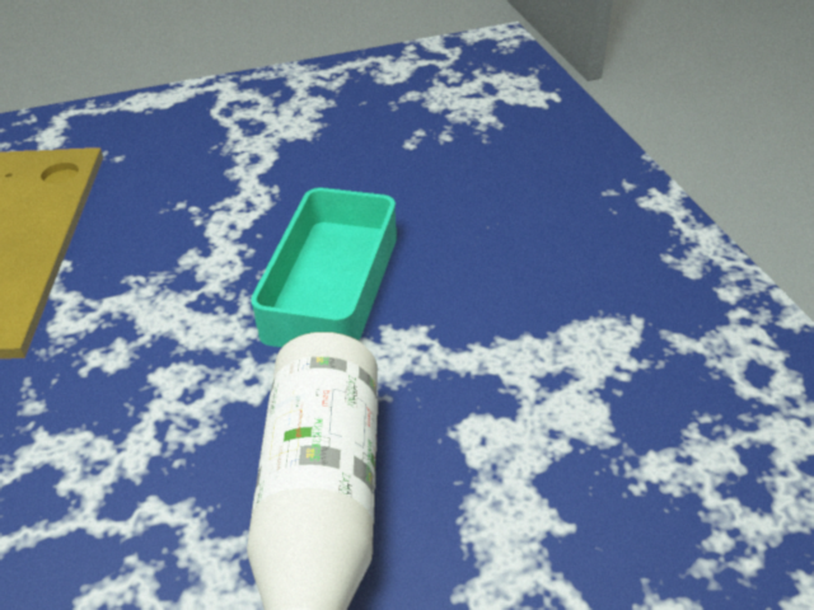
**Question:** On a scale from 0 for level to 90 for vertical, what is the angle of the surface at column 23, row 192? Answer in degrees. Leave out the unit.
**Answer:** 0

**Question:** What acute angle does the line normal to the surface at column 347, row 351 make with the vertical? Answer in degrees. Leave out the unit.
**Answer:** 30

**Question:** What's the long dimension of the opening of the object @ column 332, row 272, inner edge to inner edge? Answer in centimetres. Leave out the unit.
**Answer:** 10.3

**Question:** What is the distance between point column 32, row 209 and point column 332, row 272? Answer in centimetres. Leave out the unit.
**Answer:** 20.1

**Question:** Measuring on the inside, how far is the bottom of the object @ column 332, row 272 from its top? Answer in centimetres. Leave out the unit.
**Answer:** 2.4

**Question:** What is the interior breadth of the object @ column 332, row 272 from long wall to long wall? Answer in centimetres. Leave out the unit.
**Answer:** 5.0

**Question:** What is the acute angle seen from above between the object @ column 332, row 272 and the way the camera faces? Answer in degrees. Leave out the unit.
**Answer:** 14

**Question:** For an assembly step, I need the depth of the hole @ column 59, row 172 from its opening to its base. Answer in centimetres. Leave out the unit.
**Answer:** 0.6

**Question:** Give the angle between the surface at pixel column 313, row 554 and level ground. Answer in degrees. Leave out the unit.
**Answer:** 25

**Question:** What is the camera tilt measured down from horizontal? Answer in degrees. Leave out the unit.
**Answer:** 43

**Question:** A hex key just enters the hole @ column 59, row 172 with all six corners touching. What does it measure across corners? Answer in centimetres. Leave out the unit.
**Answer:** 2.4

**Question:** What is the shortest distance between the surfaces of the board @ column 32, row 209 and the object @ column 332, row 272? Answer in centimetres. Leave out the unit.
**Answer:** 12.3

